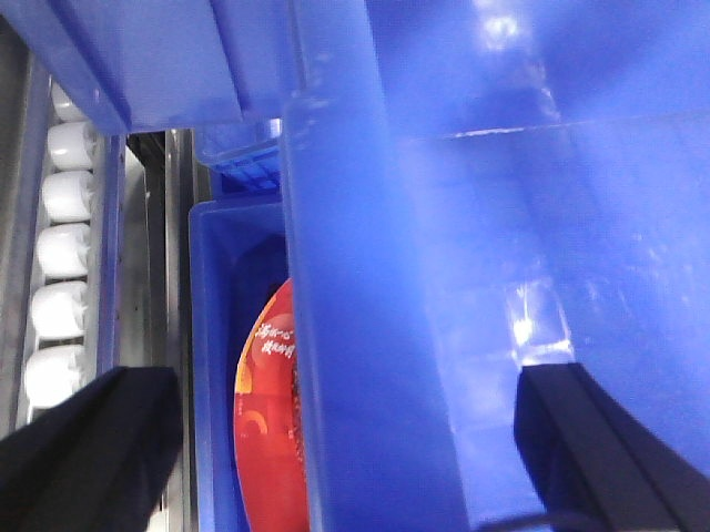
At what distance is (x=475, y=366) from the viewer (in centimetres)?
28.0

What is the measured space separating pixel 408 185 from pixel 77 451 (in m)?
0.249

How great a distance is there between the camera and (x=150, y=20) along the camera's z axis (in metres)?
0.272

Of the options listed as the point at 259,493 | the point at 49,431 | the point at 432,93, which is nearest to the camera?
the point at 49,431

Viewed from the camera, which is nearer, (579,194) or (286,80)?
(286,80)

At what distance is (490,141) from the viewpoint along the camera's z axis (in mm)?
308

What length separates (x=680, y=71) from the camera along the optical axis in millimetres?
290

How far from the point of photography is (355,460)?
0.093 m

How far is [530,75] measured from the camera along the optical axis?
288mm

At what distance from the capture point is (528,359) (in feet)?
0.938

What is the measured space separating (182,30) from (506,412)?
0.813 feet

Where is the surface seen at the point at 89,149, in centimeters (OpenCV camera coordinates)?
(-16.3, -6.0, 36.1)

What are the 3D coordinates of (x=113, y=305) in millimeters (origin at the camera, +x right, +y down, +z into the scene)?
(-136, 39, 335)

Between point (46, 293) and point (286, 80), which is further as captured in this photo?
point (46, 293)

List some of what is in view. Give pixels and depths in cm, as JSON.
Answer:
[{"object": "red packet", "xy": [272, 421], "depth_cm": 70.1}]

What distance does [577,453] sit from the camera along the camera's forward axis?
0.265ft

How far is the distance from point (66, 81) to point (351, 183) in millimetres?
250

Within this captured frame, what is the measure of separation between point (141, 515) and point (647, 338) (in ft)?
0.855
